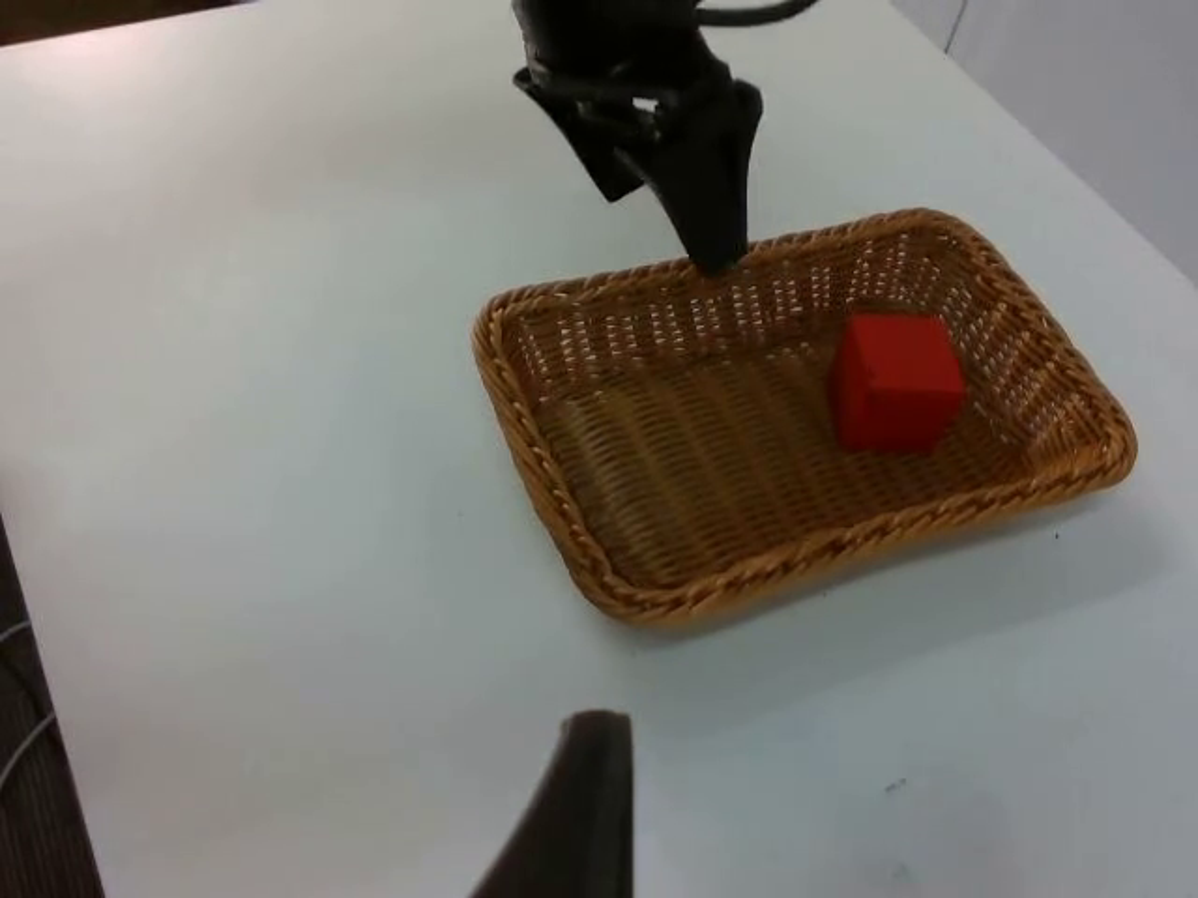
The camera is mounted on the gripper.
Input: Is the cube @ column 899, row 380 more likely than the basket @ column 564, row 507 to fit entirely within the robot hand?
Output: yes
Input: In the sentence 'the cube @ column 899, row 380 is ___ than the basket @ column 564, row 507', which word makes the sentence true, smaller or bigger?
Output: smaller
